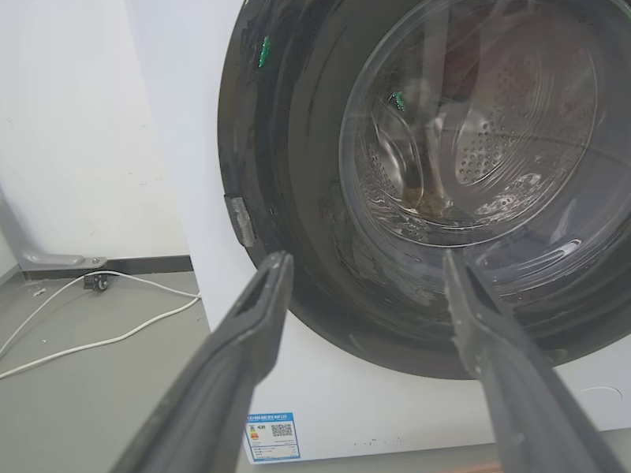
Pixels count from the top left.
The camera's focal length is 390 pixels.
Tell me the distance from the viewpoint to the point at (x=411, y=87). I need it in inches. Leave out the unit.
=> 14.1
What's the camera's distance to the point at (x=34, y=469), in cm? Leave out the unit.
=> 67.7
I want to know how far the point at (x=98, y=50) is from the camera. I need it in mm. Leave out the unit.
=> 868
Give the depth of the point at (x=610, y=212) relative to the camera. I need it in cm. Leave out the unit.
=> 36.2
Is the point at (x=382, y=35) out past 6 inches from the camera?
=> yes
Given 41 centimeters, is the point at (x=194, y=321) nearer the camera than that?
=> no
